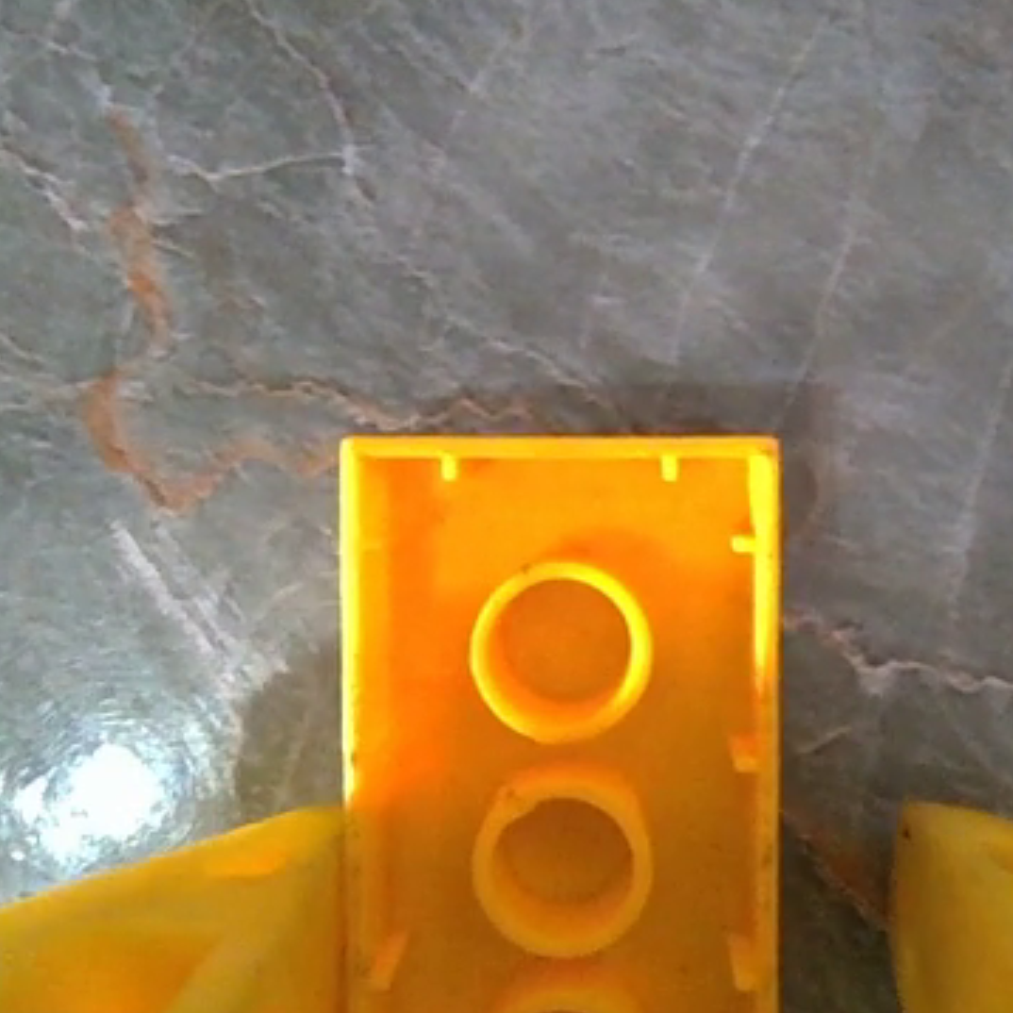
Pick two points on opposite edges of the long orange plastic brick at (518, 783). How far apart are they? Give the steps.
True size ~ 3.2 cm
Endpoints: (349, 783), (776, 783)
Size in pixels = 776 - 349 = 427 px
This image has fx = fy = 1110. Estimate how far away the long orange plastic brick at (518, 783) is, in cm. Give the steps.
Depth = focal length * true size / size in pixels = 1110 * 3.2 / 427 = 8.3 cm
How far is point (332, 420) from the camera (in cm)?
9.4
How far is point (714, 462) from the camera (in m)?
0.084
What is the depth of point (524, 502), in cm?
8.5
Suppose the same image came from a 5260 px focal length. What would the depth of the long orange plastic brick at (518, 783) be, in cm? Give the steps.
Depth = focal length * true size / size in pixels = 5260 * 3.2 / 427 = 39.4 cm
